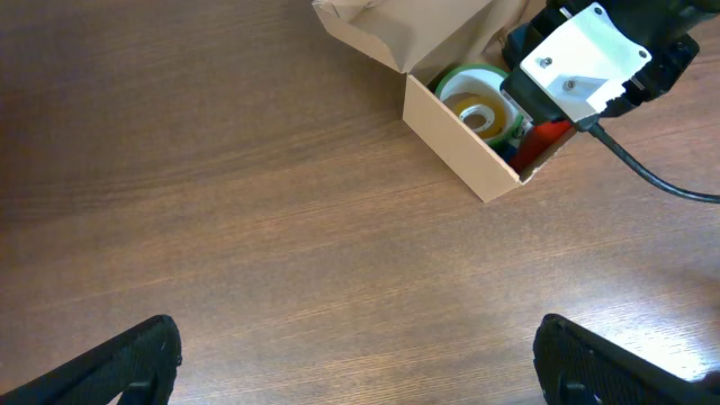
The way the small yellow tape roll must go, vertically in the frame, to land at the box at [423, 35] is up.
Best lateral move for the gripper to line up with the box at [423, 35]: right.
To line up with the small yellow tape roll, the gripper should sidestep right.
